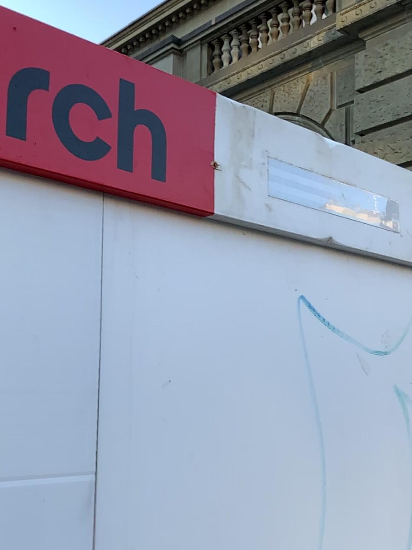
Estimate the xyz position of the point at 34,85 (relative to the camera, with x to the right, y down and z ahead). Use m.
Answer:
(-0.16, -0.18, 0.67)

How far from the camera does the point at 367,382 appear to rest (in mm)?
1025

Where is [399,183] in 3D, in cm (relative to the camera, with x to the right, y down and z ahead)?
(31, -14, 111)

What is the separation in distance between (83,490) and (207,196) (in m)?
0.36

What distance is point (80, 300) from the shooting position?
0.70 m

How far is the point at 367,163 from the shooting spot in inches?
42.5

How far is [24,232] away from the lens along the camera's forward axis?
0.67m

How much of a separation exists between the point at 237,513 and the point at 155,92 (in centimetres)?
49

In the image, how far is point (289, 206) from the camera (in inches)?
36.2

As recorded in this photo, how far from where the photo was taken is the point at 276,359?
2.94 feet

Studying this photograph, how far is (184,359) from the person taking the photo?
79 centimetres

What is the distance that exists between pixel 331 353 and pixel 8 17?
1.94 ft

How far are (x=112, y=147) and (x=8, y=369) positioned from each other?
0.83 ft

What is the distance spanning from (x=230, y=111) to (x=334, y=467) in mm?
492

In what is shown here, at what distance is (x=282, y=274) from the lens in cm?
92

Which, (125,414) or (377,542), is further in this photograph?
(377,542)

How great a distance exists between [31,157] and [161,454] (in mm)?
342

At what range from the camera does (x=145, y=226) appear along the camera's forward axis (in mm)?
780

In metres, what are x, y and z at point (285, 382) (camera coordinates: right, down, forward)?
(0.10, 0.14, 0.91)
